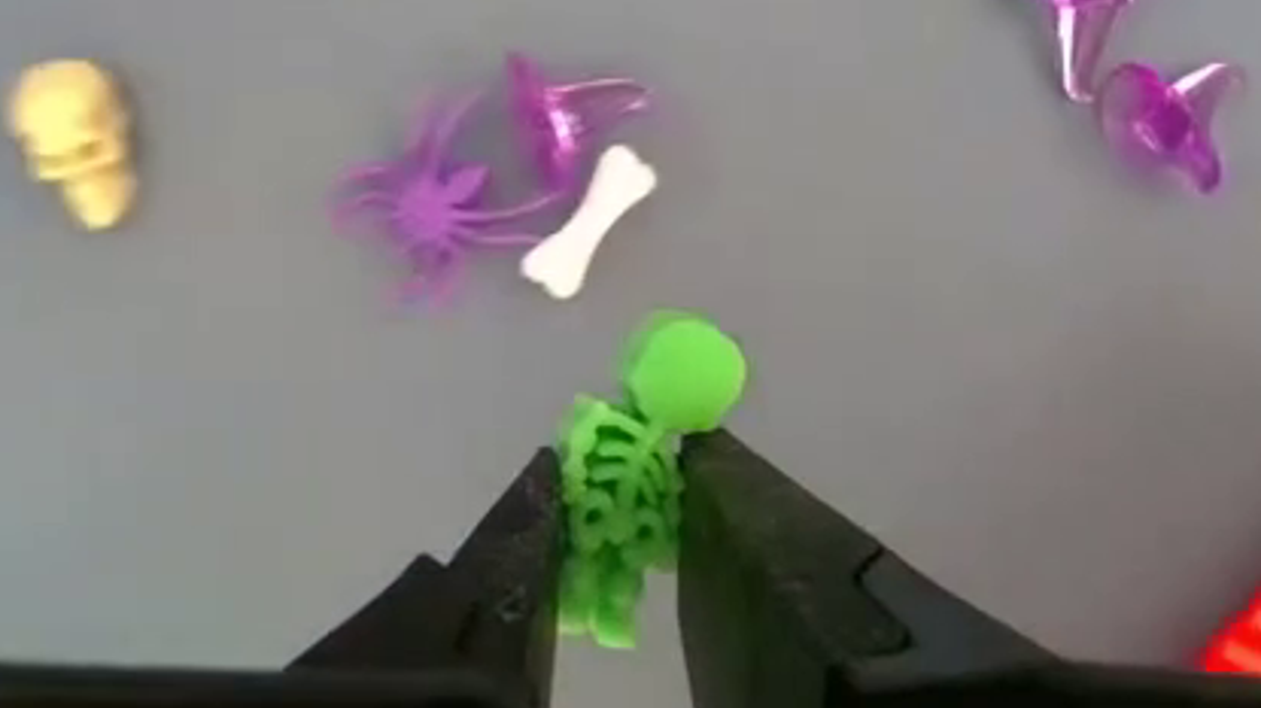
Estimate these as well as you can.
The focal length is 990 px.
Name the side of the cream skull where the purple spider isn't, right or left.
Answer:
Left.
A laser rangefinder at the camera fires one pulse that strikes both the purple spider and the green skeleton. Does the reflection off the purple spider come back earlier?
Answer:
No.
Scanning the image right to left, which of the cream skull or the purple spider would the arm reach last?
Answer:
The cream skull.
